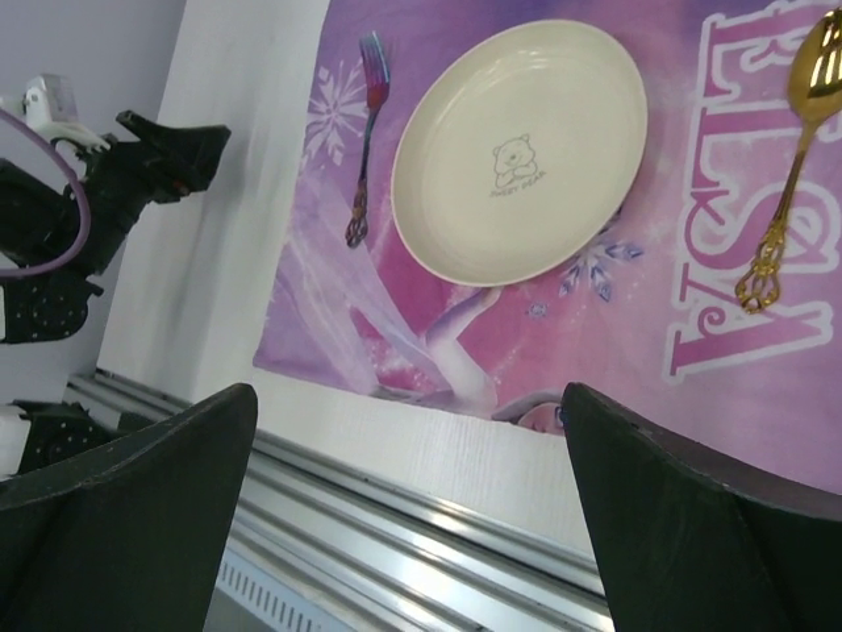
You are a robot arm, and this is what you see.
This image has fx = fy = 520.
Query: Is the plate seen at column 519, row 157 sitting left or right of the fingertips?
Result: right
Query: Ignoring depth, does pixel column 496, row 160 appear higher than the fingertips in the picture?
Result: yes
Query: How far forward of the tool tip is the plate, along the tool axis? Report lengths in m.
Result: 0.260 metres
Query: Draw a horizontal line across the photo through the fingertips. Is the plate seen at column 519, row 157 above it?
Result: yes
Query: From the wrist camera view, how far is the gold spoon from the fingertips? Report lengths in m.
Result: 0.289 metres
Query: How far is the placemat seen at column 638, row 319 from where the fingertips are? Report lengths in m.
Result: 0.219 metres
